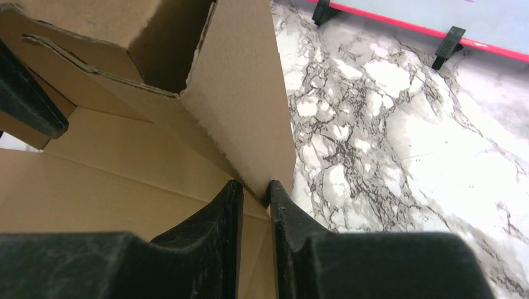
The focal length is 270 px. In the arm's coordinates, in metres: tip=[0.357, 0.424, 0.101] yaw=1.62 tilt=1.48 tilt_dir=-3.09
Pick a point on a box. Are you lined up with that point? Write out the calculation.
Box: at (156, 70)
Spot straight below the gripper: (269, 233)
Offset right in the image ≈ -0.012 m
Offset up in the image ≈ -0.017 m (measured in the arm's xy plane; from this camera angle, the point appears above the landing spot)
Image right, in the arm's axes = (cos(yaw), sin(yaw)) = (cos(1.62), sin(1.62)) = (-0.049, 0.999)
Image up, in the arm's axes = (-sin(yaw), cos(yaw)) = (-0.999, -0.049)
Move = offset right × image right + offset up × image up = -0.012 × (-0.049, 0.999) + (-0.017) × (-0.999, -0.049) = (0.018, -0.011) m
New position = tip + move = (0.357, 0.424) + (0.018, -0.011) = (0.375, 0.413) m
Length of the move = √(0.018² + (-0.011)²) = 0.021 m
Lined up (within 0.02 m)? 0.021 ≥ 0.02, so no
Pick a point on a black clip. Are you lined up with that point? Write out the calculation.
Black clip: at (450, 46)
Spot straight below the gripper: (269, 233)
Offset right in the image ≈ 0.187 m
Offset up in the image ≈ 0.169 m
Image right, in the arm's axes = (cos(yaw), sin(yaw)) = (cos(1.62), sin(1.62)) = (-0.049, 0.999)
Image up, in the arm's axes = (-sin(yaw), cos(yaw)) = (-0.999, -0.049)
Move = offset right × image right + offset up × image up = 0.187 × (-0.049, 0.999) + 0.169 × (-0.999, -0.049) = (-0.178, 0.179) m
New position = tip + move = (0.357, 0.424) + (-0.178, 0.179) = (0.179, 0.603) m
Length of the move = √((-0.178)² + 0.179²) = 0.252 m
Lined up (within 0.02 m)? 0.252 ≥ 0.02, so no
